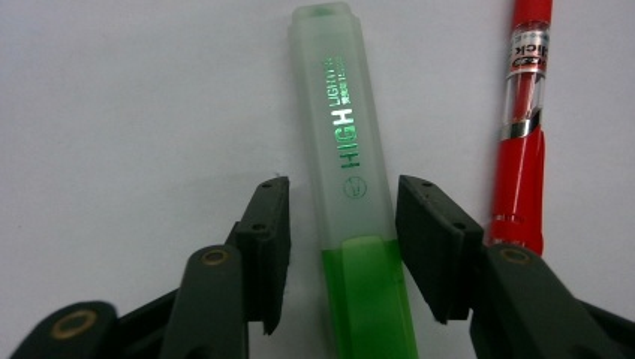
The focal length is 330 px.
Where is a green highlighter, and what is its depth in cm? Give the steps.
Location: (349, 183)
Edges: (314, 189), (385, 177)
Apparent size = sqrt((385 - 314)**2 + (189 - 177)**2) = 72 px
True size ~ 2.4 cm
Distance = focal length * true size / apparent size = 330 * 2.4 / 72 = 11.0 cm
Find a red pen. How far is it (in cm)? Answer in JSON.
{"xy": [517, 205], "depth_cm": 10.4}
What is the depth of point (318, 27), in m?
0.109
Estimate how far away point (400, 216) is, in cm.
9.6
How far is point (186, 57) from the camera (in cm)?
11.9
